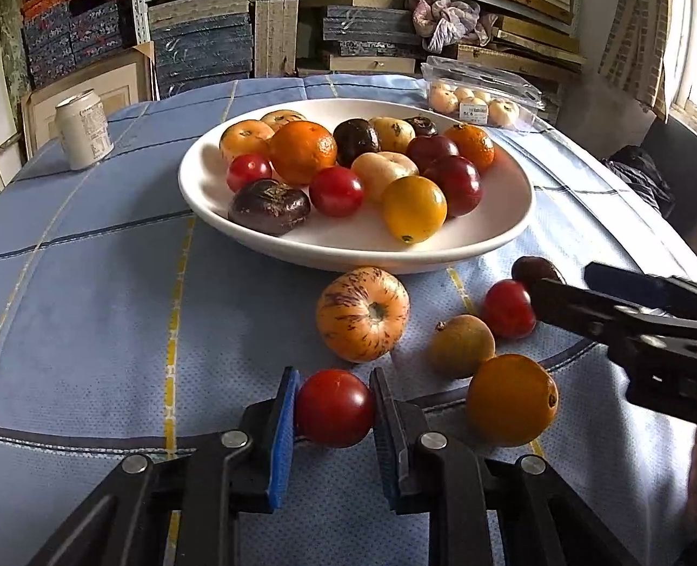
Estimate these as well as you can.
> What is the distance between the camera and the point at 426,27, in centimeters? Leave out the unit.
96.6
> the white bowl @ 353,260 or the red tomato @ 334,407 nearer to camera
red tomato
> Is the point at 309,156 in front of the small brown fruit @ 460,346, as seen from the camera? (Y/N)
N
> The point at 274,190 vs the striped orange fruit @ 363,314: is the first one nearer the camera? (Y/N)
N
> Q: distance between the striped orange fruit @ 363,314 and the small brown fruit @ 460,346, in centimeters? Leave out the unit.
4.4
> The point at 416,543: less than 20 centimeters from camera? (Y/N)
Y
